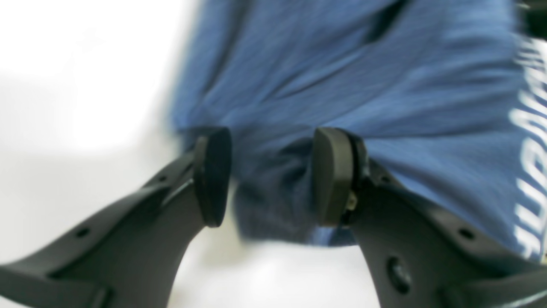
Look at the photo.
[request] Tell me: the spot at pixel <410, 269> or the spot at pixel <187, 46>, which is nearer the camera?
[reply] I'd say the spot at pixel <410, 269>.
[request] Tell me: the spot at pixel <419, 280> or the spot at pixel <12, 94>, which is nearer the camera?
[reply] I'd say the spot at pixel <419, 280>.
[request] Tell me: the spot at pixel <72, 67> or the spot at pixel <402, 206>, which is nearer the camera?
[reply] I'd say the spot at pixel <402, 206>.
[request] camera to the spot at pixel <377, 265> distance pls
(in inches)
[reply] That's 3.1 in.
